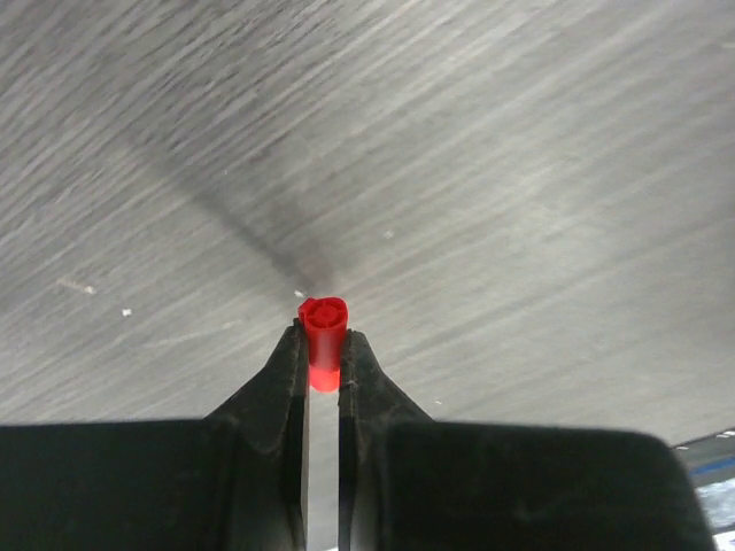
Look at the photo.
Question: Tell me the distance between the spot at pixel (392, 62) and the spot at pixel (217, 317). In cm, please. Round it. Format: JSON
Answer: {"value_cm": 10}

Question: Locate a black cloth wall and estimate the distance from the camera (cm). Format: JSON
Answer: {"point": null, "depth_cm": null}

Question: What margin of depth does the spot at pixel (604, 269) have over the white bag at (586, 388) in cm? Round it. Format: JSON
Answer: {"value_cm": null}

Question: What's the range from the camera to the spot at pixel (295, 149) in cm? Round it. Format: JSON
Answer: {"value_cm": 12}

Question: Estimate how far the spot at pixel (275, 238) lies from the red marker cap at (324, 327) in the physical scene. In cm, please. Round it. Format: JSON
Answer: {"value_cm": 3}

